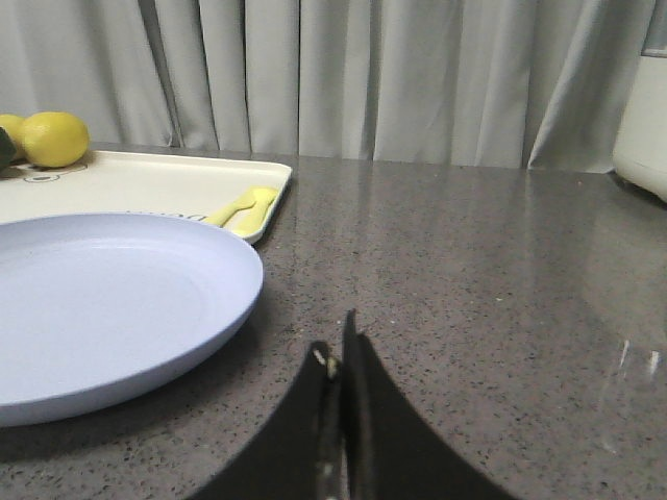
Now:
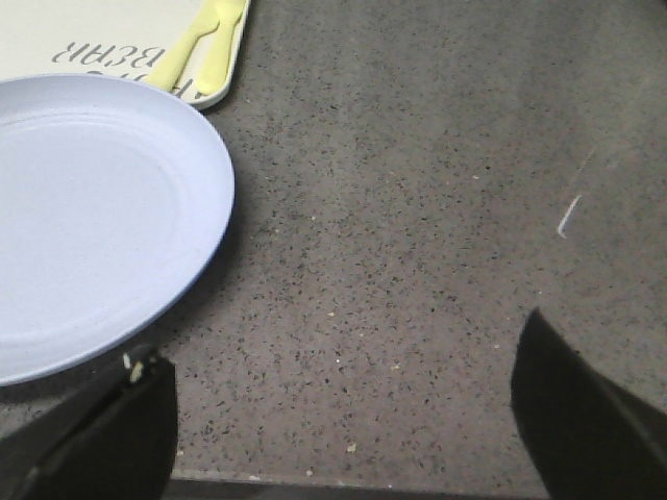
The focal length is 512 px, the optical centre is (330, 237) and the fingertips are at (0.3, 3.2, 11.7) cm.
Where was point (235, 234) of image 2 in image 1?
[259, 332]
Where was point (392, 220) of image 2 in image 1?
[419, 326]
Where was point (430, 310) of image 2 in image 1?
[471, 398]
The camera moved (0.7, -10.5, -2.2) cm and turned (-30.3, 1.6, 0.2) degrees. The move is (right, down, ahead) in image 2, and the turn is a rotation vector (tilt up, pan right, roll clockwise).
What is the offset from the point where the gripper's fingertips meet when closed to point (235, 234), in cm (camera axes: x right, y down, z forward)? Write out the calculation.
Match in image 1: (259, 332)
Lens distortion: small
Corrected for the turn = (259, 332) rotated by (30.3, -1.6, -0.2) degrees = (240, 53)
Disparity in y = 53 − 234 = -181 px
Pixels from centre = 53 − 237 = -184 px
Depth = (focal length × move down − pixels from centre × move ahead) / disparity = (512 × (-10.5) − (-184) × (-2.2)) / (-181) = (-5376 − 404.8) / (-181) = -5780.8 / (-181) = 31.9 cm
Right of the camera = (x − centre x) × depth / focal length = (235 − 330) × 31.9 / 512 = -5.9 cm
Down from the camera = (y − centre y) × depth / focal length = (234 − 237) × 31.9 / 512 = -0.2 cm
From the fingertips = (right, down, depth) − fingertips = (-5.9, -0.2, 31.9) − (0.3, 3.2, 11.7) = (-6.2, -3.4, 20.2) cm
Between the fingers? no
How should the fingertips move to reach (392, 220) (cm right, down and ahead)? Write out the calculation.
Match in image 1: (419, 326)
Lens distortion: small
Corrected for the turn = (419, 326) rotated by (30.3, -1.6, -0.2) degrees = (408, 46)
Disparity in y = 46 − 220 = -174 px
Pixels from centre = 46 − 237 = -191 px
Depth = (focal length × move down − pixels from centre × move ahead) / disparity = (512 × (-10.5) − (-191) × (-2.2)) / (-174) = (-5376 − 420.2) / (-174) = -5796.2 / (-174) = 33.3 cm
Right of the camera = (x − centre x) × depth / focal length = (392 − 330) × 33.3 / 512 = 4.0 cm
Down from the camera = (y − centre y) × depth / focal length = (220 − 237) × 33.3 / 512 = -1.1 cm
From the fingertips = (right, down, depth) − fingertips = (4.0, -1.1, 33.3) − (0.3, 3.2, 11.7) = (3.7, -4.3, 21.6) cm
Between the fingers? no
